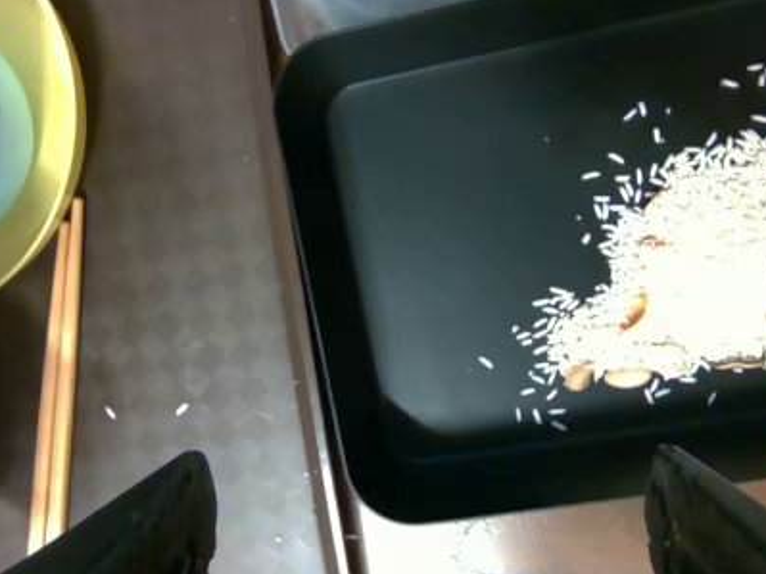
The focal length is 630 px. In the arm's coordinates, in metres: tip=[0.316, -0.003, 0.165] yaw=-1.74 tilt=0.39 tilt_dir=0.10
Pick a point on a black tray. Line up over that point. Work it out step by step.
Black tray: at (452, 106)
Where the gripper would land: (464, 337)
Offset right in the picture ~ -0.005 m
Offset up in the picture ~ 0.097 m
Picture right, in the arm's axes = (cos(yaw), sin(yaw)) = (cos(-1.74), sin(-1.74)) = (-0.168, -0.986)
Picture up, in the arm's axes = (-sin(yaw), cos(yaw)) = (0.986, -0.168)
Move = offset right * picture right + offset up * picture up = -0.005 * (-0.168, -0.986) + 0.097 * (0.986, -0.168) = (0.096, -0.011) m
Goal = tip + move = (0.316, -0.003) + (0.096, -0.011) = (0.412, -0.014) m
Length of the move = sqrt(0.096**2 + (-0.011)**2) = 0.097 m
Lined up to begin with (within 0.02 m)? 0.097 >= 0.02, so no
